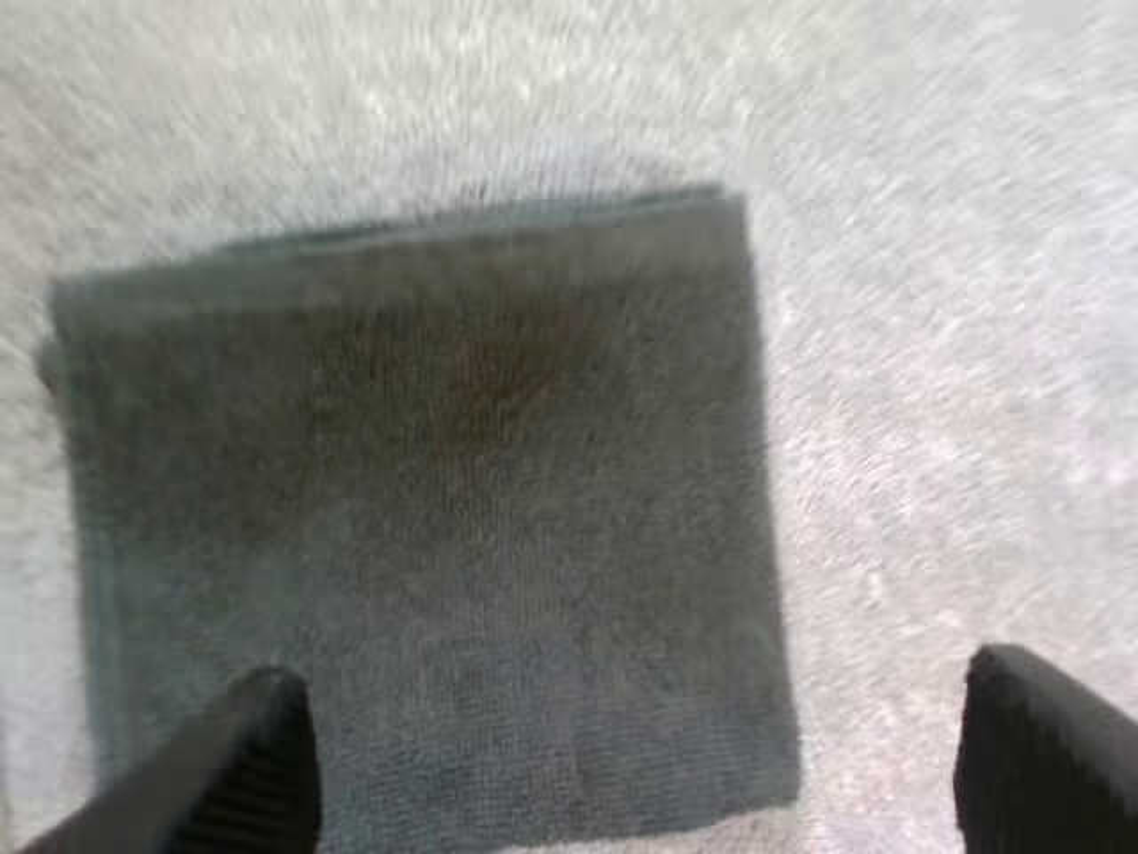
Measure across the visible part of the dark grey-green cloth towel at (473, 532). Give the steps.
Actual size ~ 15.6 cm
Edge pixels: (81, 570), (765, 505)
Apparent size = sqrt((765 - 81)**2 + (570 - 505)**2) = 687 px
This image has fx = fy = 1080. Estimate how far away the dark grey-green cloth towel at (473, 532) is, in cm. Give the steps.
Depth = focal length * actual size / apparent size = 1080 * 15.6 / 687 = 24.5 cm
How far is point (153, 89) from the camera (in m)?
0.23
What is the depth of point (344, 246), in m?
0.23
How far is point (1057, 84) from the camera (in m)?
0.25
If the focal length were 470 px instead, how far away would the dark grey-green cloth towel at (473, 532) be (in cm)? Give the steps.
Depth = focal length * actual size / apparent size = 470 * 15.6 / 687 = 10.7 cm
